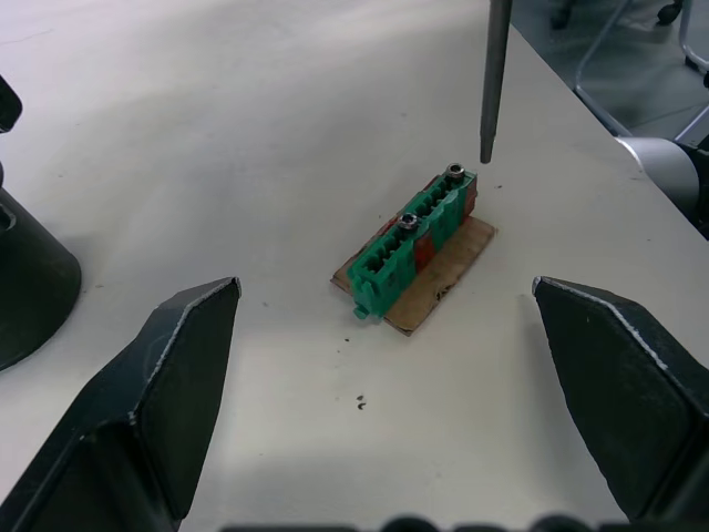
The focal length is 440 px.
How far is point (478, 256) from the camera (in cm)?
12.2
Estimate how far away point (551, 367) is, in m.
0.101
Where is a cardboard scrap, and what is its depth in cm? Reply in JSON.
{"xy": [473, 235], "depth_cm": 12.5}
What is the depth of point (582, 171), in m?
0.136
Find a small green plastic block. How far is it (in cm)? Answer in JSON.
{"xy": [384, 268], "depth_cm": 10.3}
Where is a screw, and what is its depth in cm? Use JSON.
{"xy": [407, 222], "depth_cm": 10.7}
